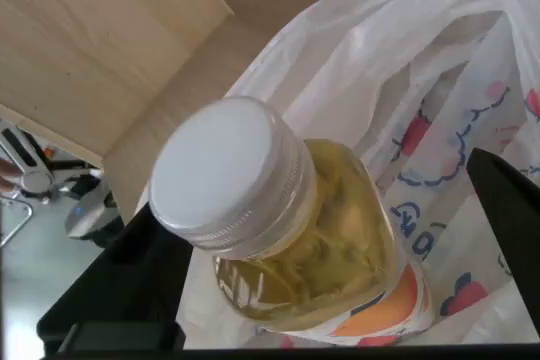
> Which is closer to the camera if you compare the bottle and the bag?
The bottle.
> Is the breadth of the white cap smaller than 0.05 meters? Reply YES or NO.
YES.
